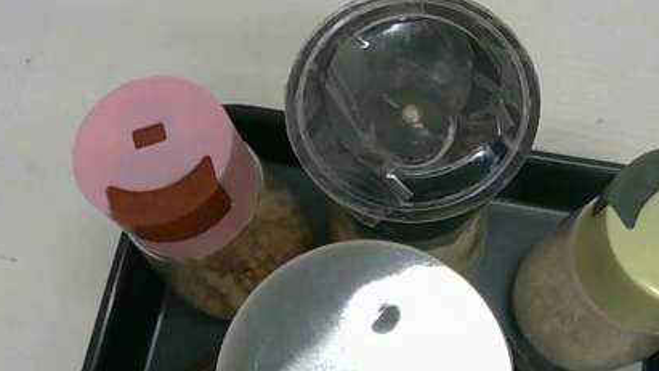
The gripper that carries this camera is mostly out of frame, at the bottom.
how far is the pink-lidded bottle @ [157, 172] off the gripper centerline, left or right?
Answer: 6.1 centimetres to the left
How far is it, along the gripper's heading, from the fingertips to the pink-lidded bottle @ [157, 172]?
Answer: 5.5 centimetres
